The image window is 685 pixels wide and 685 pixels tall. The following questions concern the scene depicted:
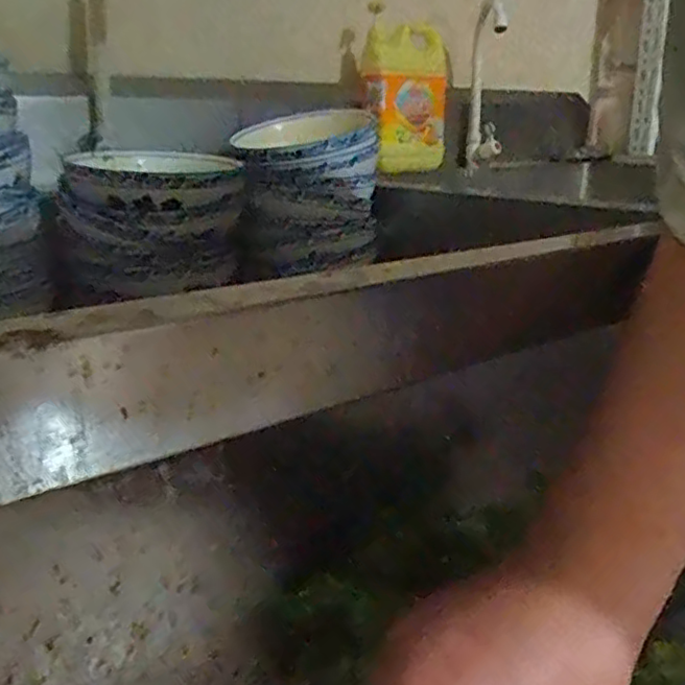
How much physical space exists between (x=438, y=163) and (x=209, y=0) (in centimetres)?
45.7

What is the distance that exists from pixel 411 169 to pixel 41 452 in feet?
3.24

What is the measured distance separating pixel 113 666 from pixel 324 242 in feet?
1.96

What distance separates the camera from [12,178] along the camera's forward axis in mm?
642

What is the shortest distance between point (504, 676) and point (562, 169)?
1.32 metres

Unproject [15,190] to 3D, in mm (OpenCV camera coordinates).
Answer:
(-317, -147, 643)

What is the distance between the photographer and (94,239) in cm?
67.7

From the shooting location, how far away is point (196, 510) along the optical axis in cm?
34.4

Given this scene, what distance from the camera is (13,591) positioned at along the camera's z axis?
0.30 m

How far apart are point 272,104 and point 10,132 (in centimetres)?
58.5

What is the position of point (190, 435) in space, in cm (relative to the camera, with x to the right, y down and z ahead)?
(-5.7, 3.5, 24.6)

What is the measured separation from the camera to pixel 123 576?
325mm

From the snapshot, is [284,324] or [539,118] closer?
[284,324]

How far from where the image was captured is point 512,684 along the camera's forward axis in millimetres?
234

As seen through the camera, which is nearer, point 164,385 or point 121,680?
point 164,385

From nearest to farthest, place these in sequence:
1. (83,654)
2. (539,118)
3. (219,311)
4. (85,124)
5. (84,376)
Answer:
1. (84,376)
2. (219,311)
3. (83,654)
4. (85,124)
5. (539,118)

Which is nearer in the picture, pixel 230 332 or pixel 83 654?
pixel 230 332

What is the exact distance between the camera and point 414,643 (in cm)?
25.6

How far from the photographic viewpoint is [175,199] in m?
0.69

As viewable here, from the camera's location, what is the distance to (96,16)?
86.0 cm

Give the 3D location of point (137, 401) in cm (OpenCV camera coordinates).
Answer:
(-7.2, 2.1, 23.1)

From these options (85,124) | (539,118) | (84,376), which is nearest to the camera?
(84,376)

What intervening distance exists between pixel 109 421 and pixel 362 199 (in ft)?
2.26
